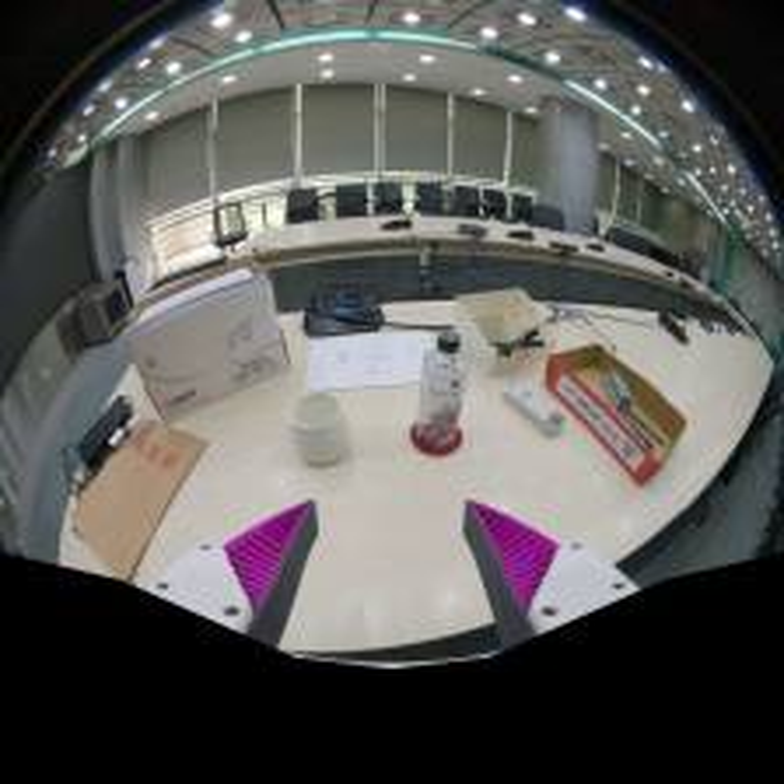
check: width of the white cup < 20 cm? yes
How far is the pale table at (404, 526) to the white cup at (320, 428)? Roughly is fine. around 18 cm
How far is the black desk phone at (344, 313) to the white box at (211, 344)? Roughly is fine. around 36 cm
